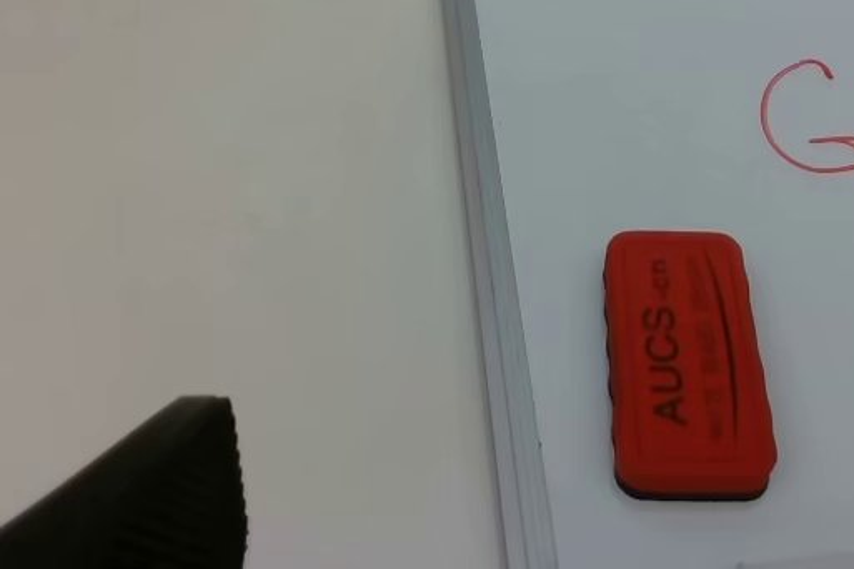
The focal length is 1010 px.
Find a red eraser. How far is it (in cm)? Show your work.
Pixel: (693, 423)
Endpoints: (610, 369), (760, 361)
Apparent size = √((760 - 610)² + (369 - 361)²) = 150 px
Physical size ≈ 5.7 cm
Depth = focal length × physical size / apparent size = 1010 × 5.7 / 150 = 38.4 cm
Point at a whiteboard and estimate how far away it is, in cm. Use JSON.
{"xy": [626, 79], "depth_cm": 51.6}
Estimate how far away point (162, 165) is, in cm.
46.8
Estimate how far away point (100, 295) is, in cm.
42.0
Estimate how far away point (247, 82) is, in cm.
50.5
